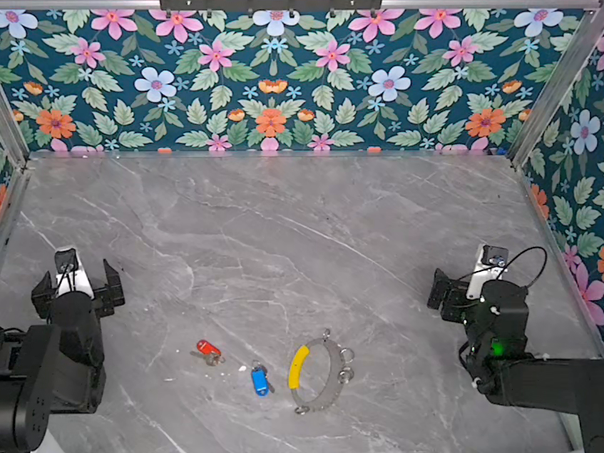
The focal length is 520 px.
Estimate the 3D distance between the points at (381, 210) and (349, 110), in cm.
23.6
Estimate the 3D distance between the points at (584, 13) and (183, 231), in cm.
88.1
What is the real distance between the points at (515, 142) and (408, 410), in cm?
71.6
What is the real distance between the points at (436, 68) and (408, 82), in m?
0.059
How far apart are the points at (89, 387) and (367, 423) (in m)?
0.449
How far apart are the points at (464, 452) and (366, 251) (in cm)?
39.7
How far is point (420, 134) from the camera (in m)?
1.229
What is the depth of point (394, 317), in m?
0.975
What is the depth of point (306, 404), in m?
0.873
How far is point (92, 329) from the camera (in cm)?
75.4
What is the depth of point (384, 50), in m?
1.059
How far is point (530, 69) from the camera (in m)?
1.092
